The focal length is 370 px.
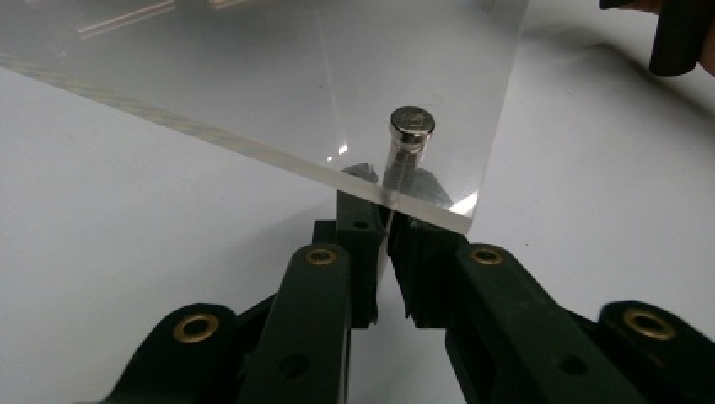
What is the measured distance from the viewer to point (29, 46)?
129mm

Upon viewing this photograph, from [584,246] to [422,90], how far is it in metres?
0.102

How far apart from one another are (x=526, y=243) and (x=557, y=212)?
0.026m

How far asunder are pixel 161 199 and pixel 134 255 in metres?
0.020

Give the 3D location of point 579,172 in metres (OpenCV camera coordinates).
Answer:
(0.108, -0.015, 0.177)

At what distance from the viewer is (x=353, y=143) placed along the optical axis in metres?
0.147

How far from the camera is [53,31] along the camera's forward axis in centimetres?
13.5

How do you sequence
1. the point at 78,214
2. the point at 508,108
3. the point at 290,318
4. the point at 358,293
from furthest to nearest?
the point at 508,108 → the point at 78,214 → the point at 358,293 → the point at 290,318

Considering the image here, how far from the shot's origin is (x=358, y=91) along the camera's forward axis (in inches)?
6.65

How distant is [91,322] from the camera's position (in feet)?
0.310

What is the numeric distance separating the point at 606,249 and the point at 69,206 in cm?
19.7

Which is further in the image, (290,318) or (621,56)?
(621,56)

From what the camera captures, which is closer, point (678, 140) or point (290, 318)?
point (290, 318)

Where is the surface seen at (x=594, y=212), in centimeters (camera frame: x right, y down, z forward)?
(10.7, 0.5, 16.4)

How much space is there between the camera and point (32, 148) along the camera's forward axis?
117 mm

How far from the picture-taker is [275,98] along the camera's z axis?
150 mm

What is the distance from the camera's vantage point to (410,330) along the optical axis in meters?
0.114
